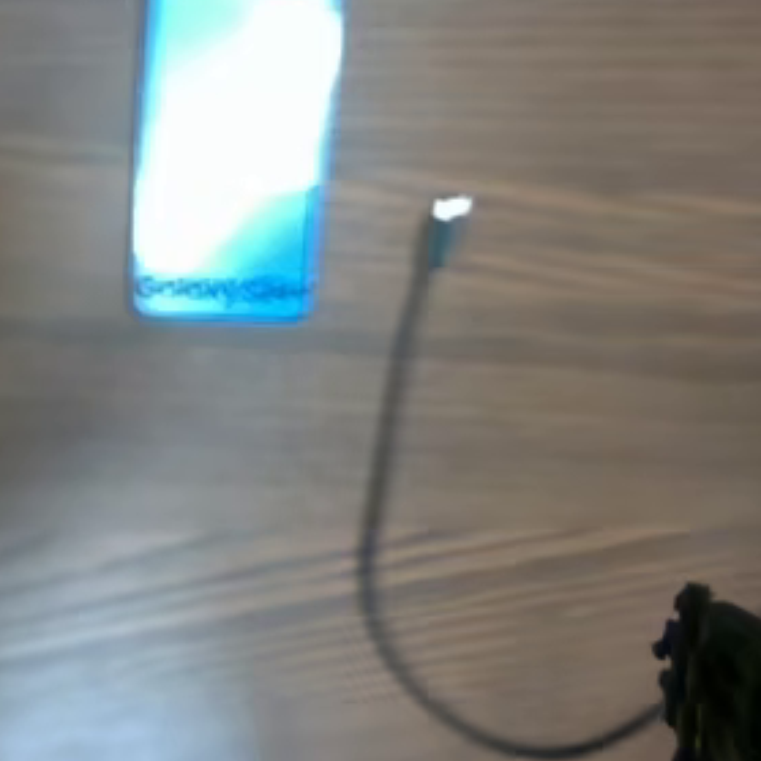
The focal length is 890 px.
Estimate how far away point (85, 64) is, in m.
0.354
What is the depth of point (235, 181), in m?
0.366
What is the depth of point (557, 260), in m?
0.410
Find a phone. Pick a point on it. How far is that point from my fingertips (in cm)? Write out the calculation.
Where the fingertips would meet: at (247, 637), depth ≈ 9.5 cm
Phone: at (244, 6), depth ≈ 35.7 cm
Ahead = object depth - fingertip depth = 35.7 - 9.5 = 26.2 cm
Right of the fingertips ≈ -0.4 cm
Down from the fingertips ≈ -16.1 cm
Total distance = √(ahead² + right² + down²) = √(26.2² + (-0.4)² + (-16.1)²) = 30.8 cm
